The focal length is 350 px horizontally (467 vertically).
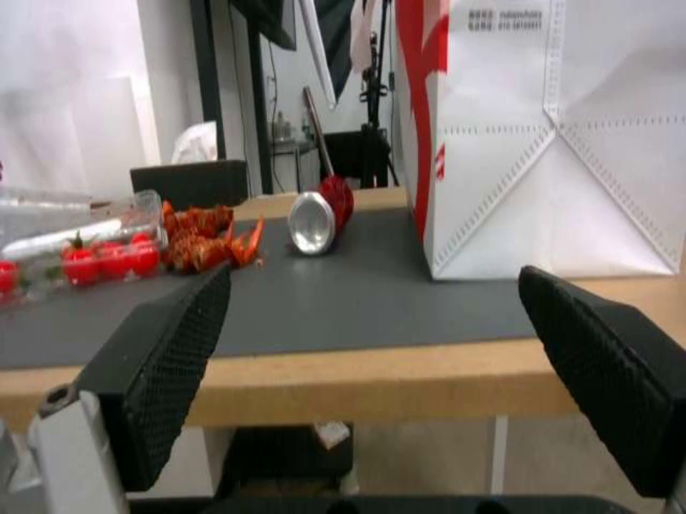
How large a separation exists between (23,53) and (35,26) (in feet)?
0.21

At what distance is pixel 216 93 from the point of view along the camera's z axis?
3.215ft

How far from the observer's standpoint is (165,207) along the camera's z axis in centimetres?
53.4

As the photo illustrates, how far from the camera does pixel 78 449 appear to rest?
0.208ft

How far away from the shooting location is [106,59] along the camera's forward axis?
2.650 ft

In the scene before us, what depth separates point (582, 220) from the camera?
0.31m

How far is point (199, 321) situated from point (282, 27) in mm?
1385

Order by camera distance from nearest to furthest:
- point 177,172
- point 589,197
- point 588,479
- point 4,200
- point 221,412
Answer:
point 221,412
point 589,197
point 4,200
point 177,172
point 588,479

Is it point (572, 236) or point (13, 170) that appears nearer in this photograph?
point (572, 236)

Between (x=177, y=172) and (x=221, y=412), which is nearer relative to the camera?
(x=221, y=412)

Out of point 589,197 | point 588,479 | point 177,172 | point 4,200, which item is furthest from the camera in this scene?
point 588,479

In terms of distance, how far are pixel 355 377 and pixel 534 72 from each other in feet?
0.79

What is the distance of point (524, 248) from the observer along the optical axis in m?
0.32

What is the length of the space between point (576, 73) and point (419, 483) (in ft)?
3.50

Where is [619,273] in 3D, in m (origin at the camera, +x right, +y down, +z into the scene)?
(0.249, 0.009, 0.311)

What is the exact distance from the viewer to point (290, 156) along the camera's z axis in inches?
75.01

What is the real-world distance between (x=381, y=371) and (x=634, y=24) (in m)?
0.29

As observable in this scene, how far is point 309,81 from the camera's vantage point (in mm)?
2638

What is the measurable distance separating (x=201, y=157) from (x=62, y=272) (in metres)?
0.47

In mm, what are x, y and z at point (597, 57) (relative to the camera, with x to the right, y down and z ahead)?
(207, -124, 281)

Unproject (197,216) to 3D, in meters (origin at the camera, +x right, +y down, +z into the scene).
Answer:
(-0.225, -0.049, 0.529)

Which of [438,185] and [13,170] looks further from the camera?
[13,170]

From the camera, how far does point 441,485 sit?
1.11 m
